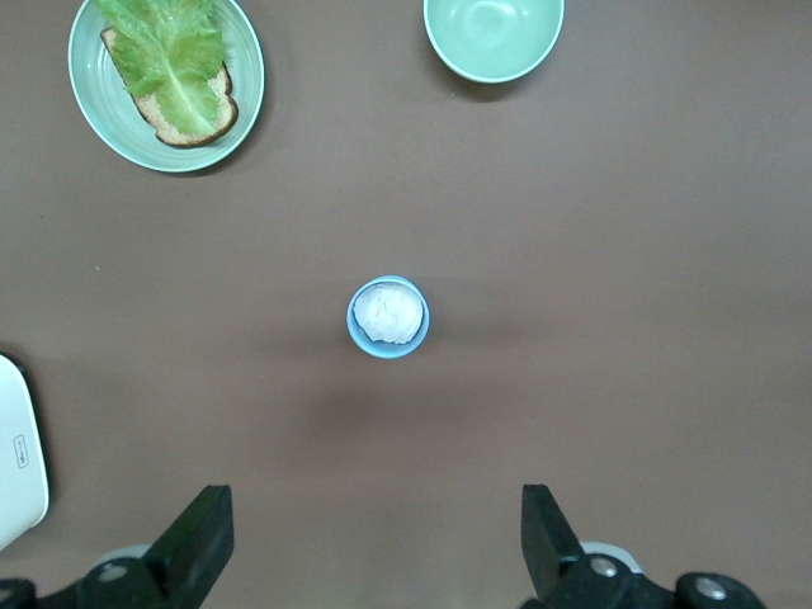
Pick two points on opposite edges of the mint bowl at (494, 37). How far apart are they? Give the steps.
Physical size ≈ 12.3 cm
Edges: (430, 41), (556, 41)
Size in pixels = 556 - 430 = 126 px
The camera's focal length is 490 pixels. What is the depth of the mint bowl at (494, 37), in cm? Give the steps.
Depth = focal length · physical size / size in pixels = 490 · 12.3 / 126 = 47.8 cm
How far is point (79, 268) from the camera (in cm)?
56.4
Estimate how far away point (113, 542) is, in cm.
63.3
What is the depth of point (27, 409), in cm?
57.7
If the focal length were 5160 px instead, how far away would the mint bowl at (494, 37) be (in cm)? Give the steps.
Depth = focal length · physical size / size in pixels = 5160 · 12.3 / 126 = 503.7 cm
